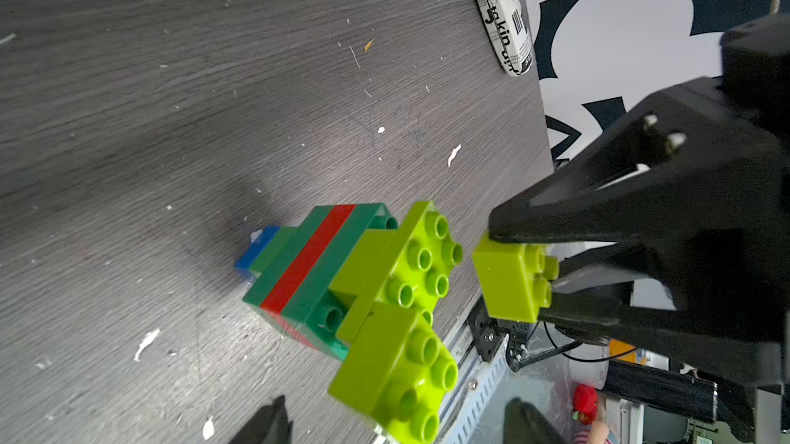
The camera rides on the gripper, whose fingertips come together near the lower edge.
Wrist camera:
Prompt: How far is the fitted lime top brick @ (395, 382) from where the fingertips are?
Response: 11 millimeters.

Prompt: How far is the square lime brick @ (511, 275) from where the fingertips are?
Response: 65 millimeters.

